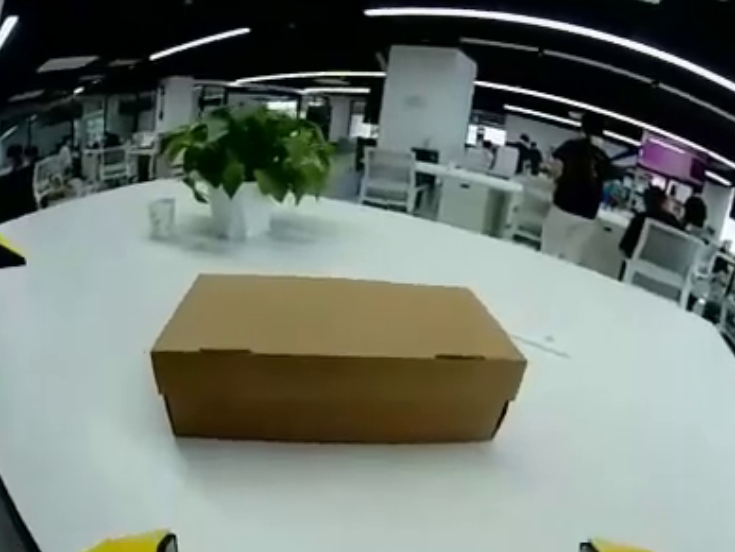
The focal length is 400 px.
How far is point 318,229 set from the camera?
97.0 centimetres

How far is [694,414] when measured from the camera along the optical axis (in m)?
0.40

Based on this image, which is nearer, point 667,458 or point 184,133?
point 667,458

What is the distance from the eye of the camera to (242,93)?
5975mm

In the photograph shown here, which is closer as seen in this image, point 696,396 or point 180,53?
point 696,396

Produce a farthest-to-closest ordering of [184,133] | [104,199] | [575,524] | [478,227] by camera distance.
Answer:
[478,227]
[104,199]
[184,133]
[575,524]

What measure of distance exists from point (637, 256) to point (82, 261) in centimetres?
281.4

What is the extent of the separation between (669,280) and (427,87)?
4322 millimetres

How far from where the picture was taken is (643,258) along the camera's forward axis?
2.20m

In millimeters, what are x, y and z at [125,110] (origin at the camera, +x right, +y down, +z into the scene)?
(-3901, -2936, 5340)

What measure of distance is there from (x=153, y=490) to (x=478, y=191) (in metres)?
3.23

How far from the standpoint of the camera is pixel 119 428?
293 mm

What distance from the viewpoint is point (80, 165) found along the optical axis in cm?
457.3

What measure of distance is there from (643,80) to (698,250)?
11.496ft

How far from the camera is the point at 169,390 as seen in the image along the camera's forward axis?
0.903ft

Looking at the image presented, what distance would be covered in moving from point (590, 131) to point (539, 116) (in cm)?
395.4

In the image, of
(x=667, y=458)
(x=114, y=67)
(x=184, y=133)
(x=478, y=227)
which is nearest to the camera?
(x=667, y=458)

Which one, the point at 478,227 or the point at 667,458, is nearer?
the point at 667,458

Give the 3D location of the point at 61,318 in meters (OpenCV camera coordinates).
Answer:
(-0.451, 0.037, 0.463)

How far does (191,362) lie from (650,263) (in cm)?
276.9

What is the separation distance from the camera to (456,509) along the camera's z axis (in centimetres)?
25.9

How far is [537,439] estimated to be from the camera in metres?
0.34

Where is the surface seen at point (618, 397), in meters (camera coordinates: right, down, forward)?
(0.323, 0.142, 0.422)
